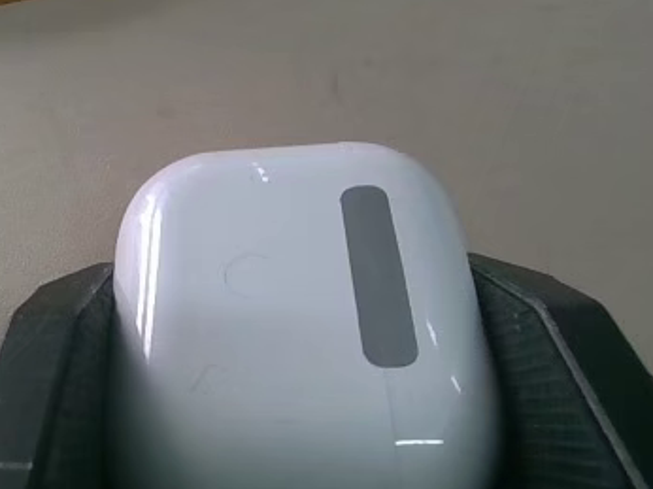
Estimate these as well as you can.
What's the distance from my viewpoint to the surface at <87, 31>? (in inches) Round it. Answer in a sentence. I'd estimate 6 inches.
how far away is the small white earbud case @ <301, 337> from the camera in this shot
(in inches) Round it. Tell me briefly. About 3 inches from the camera.
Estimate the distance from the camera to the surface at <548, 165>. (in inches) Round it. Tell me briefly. Looks like 5 inches.
